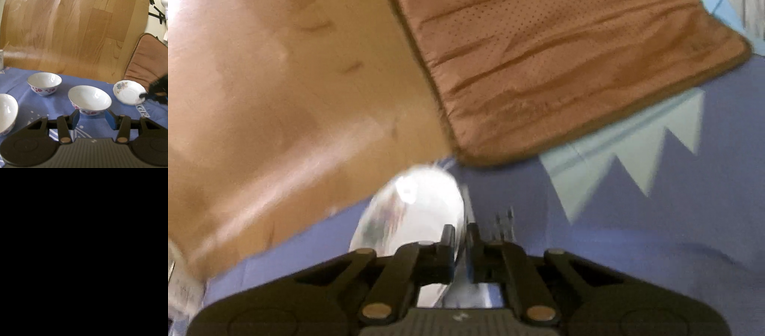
The range from the camera to the saucer at (128, 93) is 30 cm.
The camera is separated from the spot at (56, 66) by 41 cm.
The saucer at (128, 93) and the spot at (108, 35) are 26 cm apart.
The spot at (77, 45) has a depth from the camera of 40 cm.
The camera sees the spot at (59, 44) at a depth of 39 cm.
The spot at (53, 41) is at a depth of 39 cm.
The spot at (129, 109) lies at roughly 24 cm from the camera.
